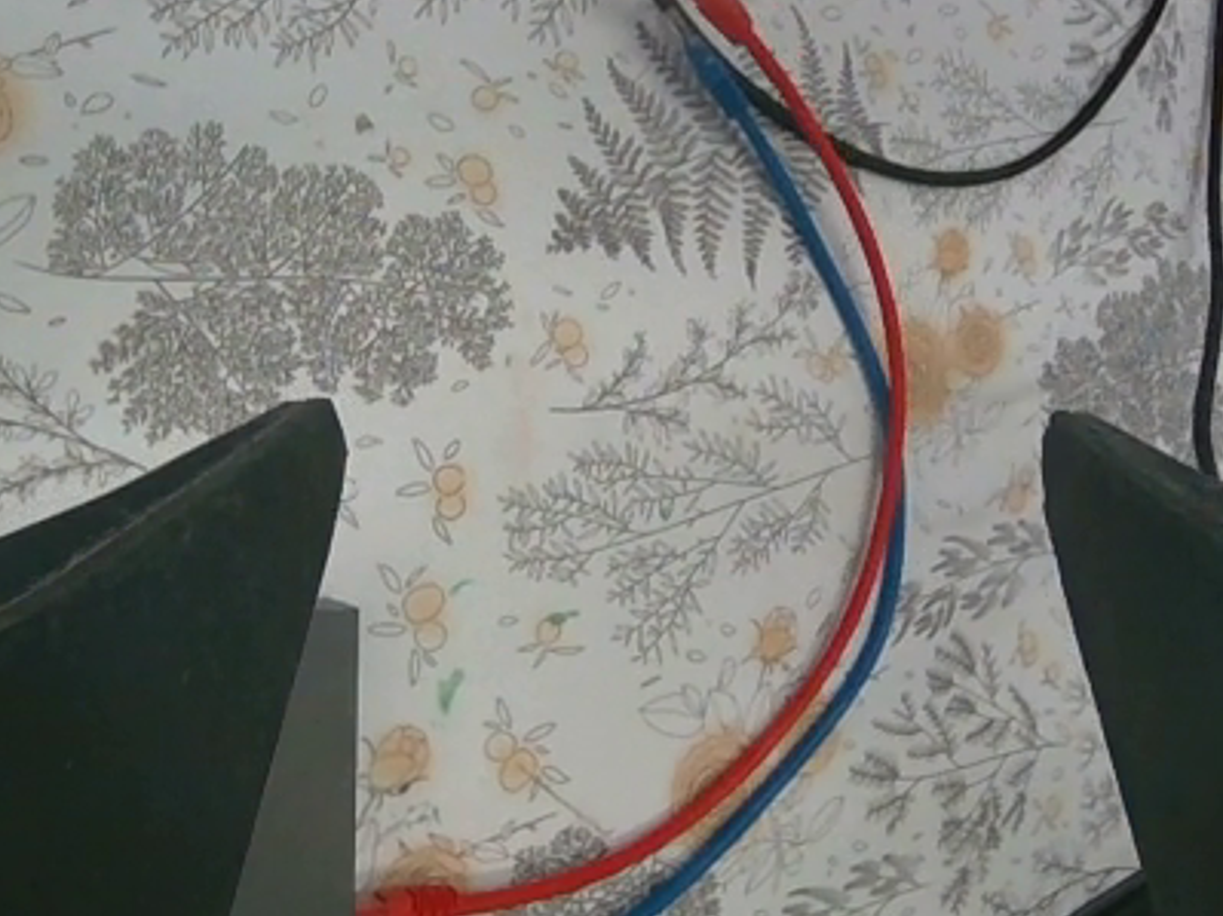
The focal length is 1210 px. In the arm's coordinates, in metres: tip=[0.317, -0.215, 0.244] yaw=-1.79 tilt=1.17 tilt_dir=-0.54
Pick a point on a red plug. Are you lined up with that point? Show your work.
Red plug: pixel (400, 914)
Where the gripper would land if it went straight down: (211, 477)
Gap right in the picture: about 0.055 m
Gap up in the picture: about -0.117 m
Picture right, in the arm's axes = (cos(yaw), sin(yaw)) = (cos(-1.79), sin(-1.79)) = (-0.217, -0.976)
Picture up, in the arm's axes = (-sin(yaw), cos(yaw)) = (0.976, -0.217)
Move = gap right * picture right + gap up * picture up = 0.055 * (-0.217, -0.976) + (-0.117) * (0.976, -0.217) = (-0.126, -0.028) m
Goal = tip + move = (0.317, -0.215) + (-0.126, -0.028) = (0.191, -0.243) m
Distance to move = sqrt((-0.126)^2 + (-0.028)^2) = 0.129 m
Lined up (within 0.02 m)? 0.129 >= 0.02, so no
